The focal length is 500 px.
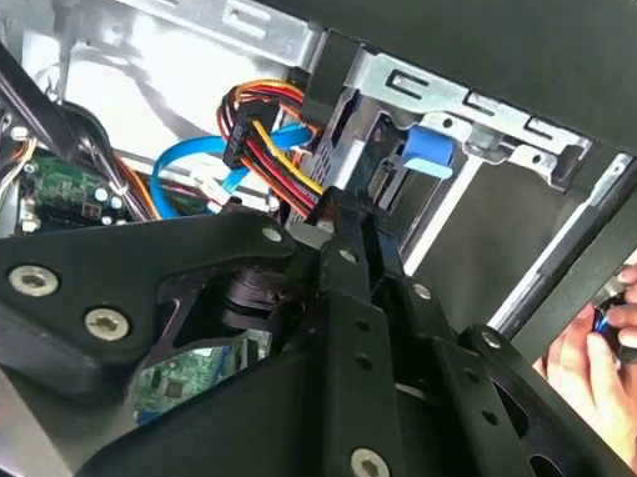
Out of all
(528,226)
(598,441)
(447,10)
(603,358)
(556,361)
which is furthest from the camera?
(556,361)

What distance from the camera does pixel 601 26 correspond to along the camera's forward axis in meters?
0.132

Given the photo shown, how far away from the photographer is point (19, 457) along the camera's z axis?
0.066m

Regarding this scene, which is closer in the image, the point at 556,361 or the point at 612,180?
the point at 612,180

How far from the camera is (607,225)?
16.8cm

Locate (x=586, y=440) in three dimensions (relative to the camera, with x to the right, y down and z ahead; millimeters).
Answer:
(52, 39, 93)

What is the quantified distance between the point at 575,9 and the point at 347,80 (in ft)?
0.202

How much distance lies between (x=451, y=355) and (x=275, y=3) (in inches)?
3.67

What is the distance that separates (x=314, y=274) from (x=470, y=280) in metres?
0.158

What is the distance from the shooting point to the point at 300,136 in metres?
0.220

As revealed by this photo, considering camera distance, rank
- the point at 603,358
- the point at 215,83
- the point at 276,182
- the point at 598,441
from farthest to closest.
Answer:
the point at 603,358 → the point at 215,83 → the point at 276,182 → the point at 598,441

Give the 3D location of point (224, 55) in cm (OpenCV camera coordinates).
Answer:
(-5.5, -10.7, 29.4)

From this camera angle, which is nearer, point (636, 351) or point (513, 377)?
point (513, 377)

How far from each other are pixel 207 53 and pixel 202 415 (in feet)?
0.873

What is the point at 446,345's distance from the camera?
0.323 feet

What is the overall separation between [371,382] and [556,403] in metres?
0.050

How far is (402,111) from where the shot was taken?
16.2cm

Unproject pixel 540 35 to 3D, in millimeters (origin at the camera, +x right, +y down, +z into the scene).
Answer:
(59, -54, 133)

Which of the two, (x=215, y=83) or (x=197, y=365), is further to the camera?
(x=197, y=365)

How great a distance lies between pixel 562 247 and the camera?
0.179 metres

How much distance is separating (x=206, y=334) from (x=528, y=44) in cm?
11.2

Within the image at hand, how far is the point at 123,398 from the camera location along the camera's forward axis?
7.0 centimetres

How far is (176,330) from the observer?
0.099 m
